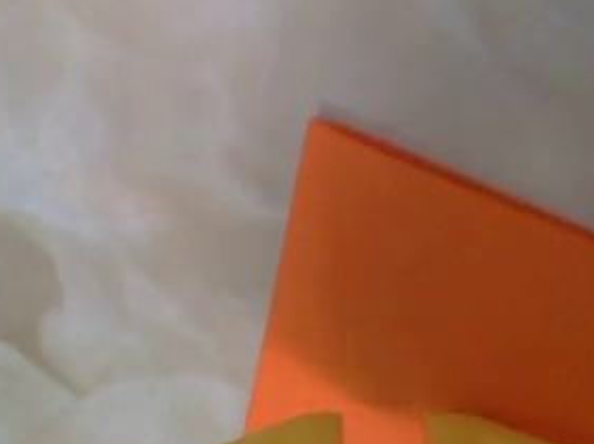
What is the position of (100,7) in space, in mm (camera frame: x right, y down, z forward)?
(-24, -27, 104)

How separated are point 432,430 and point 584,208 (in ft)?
0.09

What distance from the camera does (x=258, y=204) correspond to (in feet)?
0.33

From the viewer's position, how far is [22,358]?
14.0 cm

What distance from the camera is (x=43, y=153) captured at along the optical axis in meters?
0.12

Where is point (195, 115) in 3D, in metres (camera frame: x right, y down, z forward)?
(-0.012, -0.013, 0.102)

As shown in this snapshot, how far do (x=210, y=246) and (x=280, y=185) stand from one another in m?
0.01

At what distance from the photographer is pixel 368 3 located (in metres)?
0.08

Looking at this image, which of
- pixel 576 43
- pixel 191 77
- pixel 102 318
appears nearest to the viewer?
pixel 576 43

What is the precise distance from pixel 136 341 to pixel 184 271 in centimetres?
1.7

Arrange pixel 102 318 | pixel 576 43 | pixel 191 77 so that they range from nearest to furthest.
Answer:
1. pixel 576 43
2. pixel 191 77
3. pixel 102 318

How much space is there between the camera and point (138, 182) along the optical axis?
0.11 metres

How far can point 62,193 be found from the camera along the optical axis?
0.396 feet

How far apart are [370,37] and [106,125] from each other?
4.2 cm

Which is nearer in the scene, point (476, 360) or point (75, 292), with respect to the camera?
point (476, 360)

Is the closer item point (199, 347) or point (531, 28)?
point (531, 28)

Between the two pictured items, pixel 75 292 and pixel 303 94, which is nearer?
pixel 303 94

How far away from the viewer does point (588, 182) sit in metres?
0.08

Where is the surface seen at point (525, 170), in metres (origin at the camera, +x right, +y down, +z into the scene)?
(0.023, -0.005, 0.082)

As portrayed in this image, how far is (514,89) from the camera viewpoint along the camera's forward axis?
0.08 m

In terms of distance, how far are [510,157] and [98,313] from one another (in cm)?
6.9

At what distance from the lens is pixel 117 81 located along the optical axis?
0.11 metres
